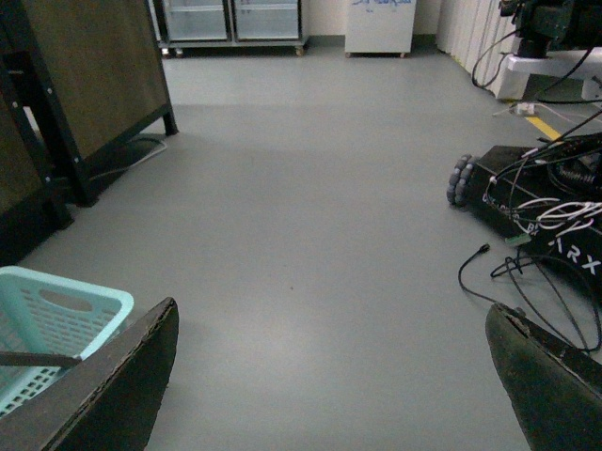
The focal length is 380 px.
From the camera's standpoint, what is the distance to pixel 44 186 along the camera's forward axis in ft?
3.380

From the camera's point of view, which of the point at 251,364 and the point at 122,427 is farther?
the point at 251,364

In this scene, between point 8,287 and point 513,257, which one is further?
point 513,257

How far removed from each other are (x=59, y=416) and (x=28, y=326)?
74.9 centimetres

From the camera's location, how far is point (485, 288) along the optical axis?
32.86 inches

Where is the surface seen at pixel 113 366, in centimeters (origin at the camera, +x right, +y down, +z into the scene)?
(-3.6, 2.6, 7.2)

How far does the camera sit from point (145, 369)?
81 mm

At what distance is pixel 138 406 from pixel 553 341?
91 millimetres

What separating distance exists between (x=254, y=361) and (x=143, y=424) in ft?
2.137

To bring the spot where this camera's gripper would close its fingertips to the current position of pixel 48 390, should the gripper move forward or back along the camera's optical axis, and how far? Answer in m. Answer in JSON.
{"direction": "back", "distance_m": 0.034}

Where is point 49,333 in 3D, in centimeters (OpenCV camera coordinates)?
(-44.9, 18.4, 66.1)

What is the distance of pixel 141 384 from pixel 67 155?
4.068 feet

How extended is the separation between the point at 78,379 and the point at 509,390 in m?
0.095

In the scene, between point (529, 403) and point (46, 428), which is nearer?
point (46, 428)

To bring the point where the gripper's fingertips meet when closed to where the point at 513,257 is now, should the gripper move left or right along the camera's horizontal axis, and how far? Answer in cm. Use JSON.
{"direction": "right", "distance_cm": 50.9}

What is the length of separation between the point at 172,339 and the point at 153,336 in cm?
1.3

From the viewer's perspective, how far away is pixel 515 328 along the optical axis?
87mm

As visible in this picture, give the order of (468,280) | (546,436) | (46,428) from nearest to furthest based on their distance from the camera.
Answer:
(46,428) < (546,436) < (468,280)

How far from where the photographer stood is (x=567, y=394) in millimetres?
73

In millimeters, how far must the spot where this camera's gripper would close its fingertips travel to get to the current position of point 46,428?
64

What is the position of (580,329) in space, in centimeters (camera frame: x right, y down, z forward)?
(54.2, 19.3, 71.9)

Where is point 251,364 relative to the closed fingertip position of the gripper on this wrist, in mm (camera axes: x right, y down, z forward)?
(-100, 227, 595)

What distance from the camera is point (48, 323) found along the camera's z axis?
0.654 meters

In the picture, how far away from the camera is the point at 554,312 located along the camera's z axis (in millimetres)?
759

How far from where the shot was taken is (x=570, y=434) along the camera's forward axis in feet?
0.239

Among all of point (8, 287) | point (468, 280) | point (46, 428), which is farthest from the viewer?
point (468, 280)

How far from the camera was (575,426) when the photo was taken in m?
0.072
